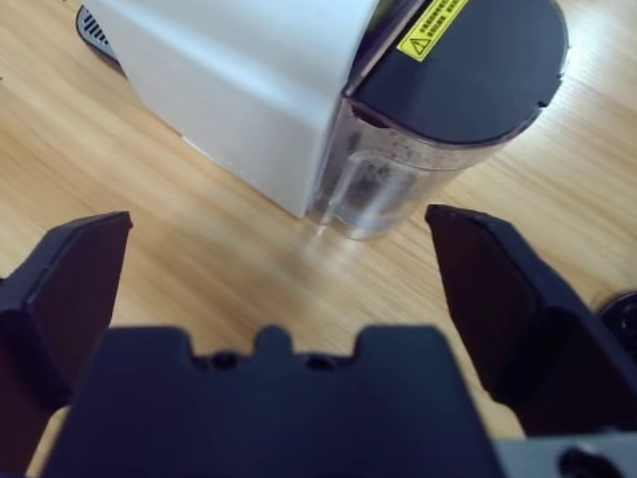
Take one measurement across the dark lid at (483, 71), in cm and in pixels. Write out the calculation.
Physical size ≈ 6.4 cm
Edges: (414, 17), (536, 113)
Size in the image = √((536 − 414)² + (113 − 17)²) = 155 px
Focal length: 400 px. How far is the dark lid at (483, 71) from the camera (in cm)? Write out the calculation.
Distance from the camera = focal length × physical size ÷ size in the image = 400 × 6.4 ÷ 155 = 16.5 cm
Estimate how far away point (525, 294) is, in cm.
7.8
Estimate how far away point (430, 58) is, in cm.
16.6
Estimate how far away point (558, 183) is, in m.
0.332
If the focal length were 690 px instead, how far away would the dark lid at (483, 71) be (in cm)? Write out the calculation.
Distance from the camera = focal length × physical size ÷ size in the image = 690 × 6.4 ÷ 155 = 28.5 cm
